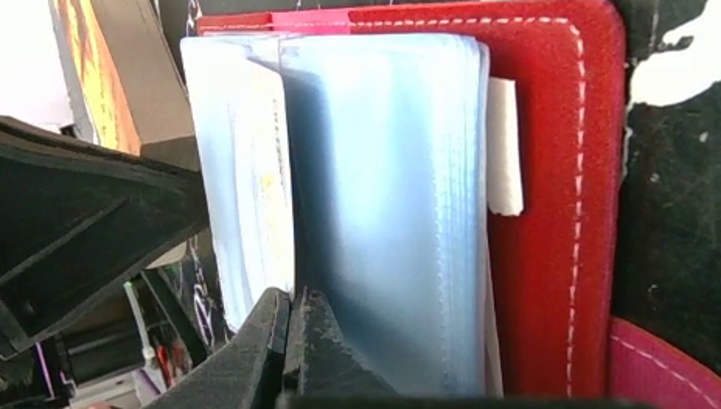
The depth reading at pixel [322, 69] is 13.1cm.
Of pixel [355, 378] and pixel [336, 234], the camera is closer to pixel [355, 378].
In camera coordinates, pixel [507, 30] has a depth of 9.5cm.
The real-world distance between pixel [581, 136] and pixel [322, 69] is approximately 5.9cm.
